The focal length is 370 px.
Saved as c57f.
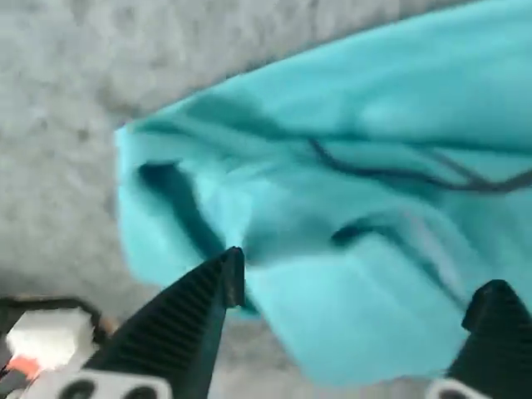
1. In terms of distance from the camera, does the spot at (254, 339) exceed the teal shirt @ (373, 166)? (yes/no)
yes
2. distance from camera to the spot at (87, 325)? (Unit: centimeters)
23.7 centimeters
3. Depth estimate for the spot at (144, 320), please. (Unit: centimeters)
9.3 centimeters
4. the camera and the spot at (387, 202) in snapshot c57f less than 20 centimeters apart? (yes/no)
yes
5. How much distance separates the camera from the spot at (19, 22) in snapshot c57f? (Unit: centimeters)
12.9 centimeters
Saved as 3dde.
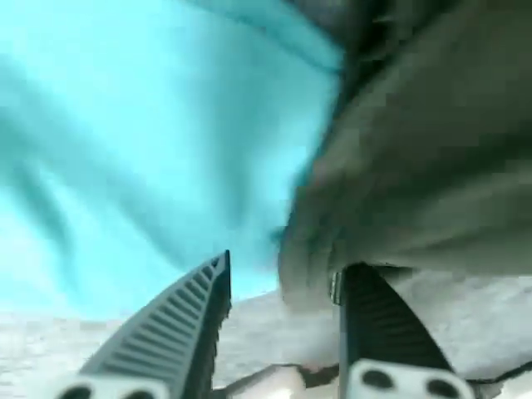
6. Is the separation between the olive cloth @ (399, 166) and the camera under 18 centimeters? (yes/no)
yes
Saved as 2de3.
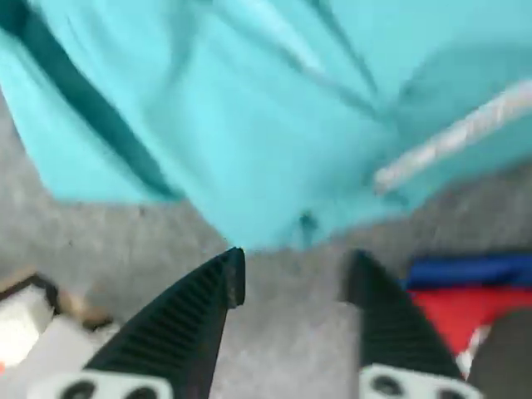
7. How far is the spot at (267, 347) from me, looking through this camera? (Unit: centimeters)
24.2 centimeters
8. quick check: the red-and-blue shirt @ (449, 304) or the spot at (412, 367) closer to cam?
the spot at (412, 367)
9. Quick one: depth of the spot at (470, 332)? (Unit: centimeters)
16.6 centimeters
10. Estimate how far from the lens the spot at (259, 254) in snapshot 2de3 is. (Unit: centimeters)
20.6 centimeters
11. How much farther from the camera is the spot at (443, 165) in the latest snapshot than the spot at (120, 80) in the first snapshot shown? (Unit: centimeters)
3.0 centimeters
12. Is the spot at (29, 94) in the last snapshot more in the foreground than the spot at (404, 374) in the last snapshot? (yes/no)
no
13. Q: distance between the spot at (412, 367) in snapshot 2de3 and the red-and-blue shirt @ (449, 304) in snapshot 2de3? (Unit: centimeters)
10.7 centimeters
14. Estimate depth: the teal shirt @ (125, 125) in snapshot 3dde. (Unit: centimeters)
11.0 centimeters
